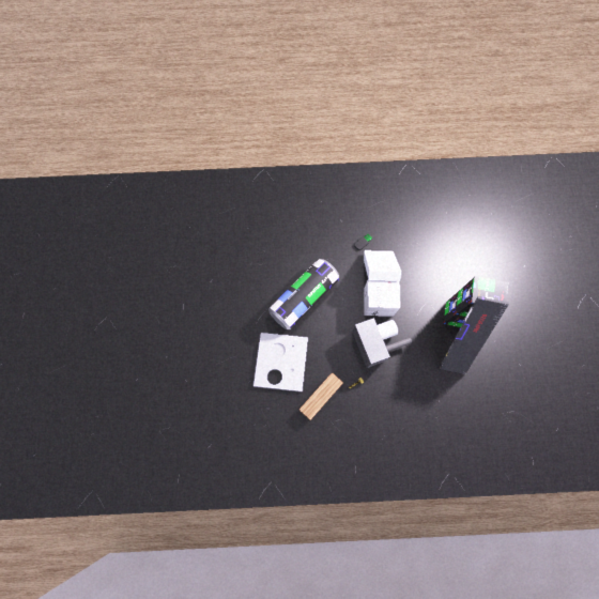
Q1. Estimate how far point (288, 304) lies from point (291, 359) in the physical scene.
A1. 0.099 m.

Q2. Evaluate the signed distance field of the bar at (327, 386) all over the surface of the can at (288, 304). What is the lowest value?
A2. 0.103 m.

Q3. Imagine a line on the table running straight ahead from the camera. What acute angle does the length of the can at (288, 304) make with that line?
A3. 45°.

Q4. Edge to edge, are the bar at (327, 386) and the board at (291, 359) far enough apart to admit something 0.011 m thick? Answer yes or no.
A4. Yes.

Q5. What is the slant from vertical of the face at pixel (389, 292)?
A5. 90°.

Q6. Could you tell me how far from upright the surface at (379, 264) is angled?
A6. 45°.

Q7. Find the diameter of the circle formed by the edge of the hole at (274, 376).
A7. 0.028 m.

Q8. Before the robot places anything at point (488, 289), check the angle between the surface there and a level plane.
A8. 0°.

